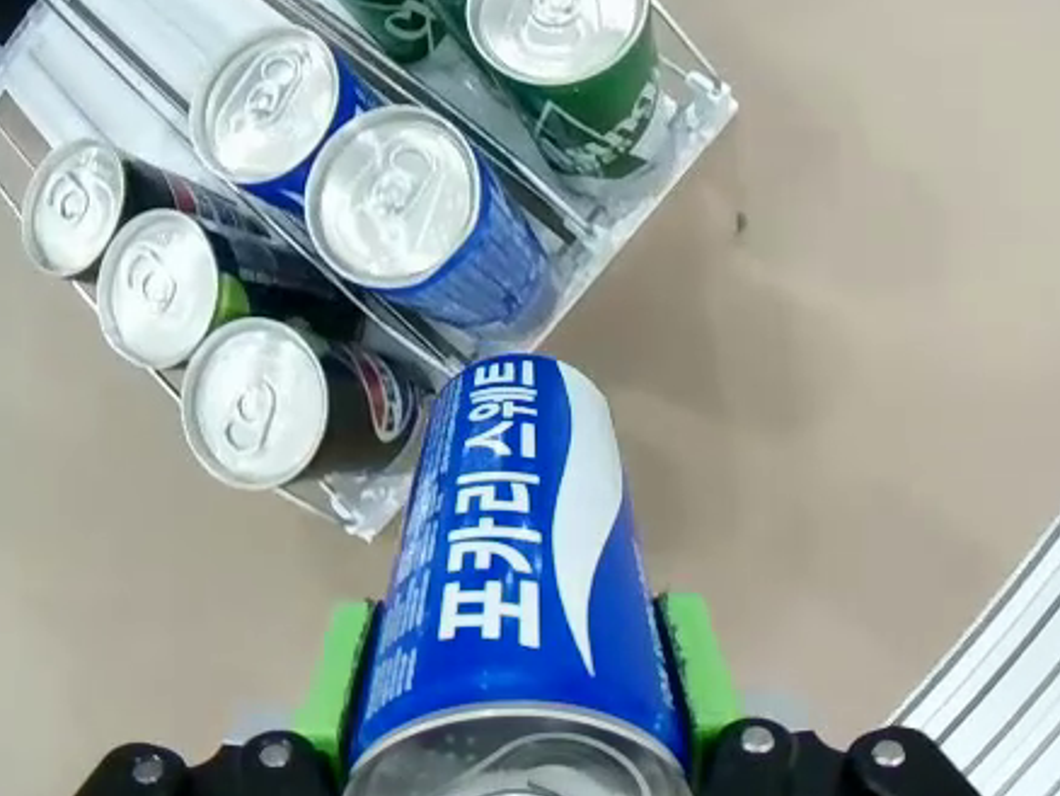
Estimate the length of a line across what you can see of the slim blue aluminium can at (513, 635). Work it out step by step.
Real span: about 4.2 cm
Endpoints: (376, 635), (657, 635)
Span in pixels = 657 - 376 = 281 px
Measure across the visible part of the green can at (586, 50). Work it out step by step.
Real span: about 4.8 cm
Endpoints: (485, 65), (653, 41)
Span in pixels = sqrt((653 - 485)^2 + (65 - 41)^2) = 170 px
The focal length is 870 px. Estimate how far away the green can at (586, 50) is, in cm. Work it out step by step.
Depth = focal length * real span / span in pixels = 870 * 4.8 / 170 = 24.6 cm
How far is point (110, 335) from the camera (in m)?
0.27
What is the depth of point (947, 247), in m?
0.34
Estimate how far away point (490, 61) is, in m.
0.23
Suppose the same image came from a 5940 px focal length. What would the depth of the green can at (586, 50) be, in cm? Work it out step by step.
Depth = focal length * real span / span in pixels = 5940 * 4.8 / 170 = 167.7 cm
